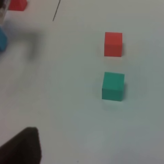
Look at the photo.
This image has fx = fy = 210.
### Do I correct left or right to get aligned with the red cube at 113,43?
right

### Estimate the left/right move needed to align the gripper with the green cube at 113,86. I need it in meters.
0.017 m right

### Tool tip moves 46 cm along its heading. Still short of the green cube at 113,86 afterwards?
no

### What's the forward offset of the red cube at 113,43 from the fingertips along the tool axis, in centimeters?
about 36.0 cm

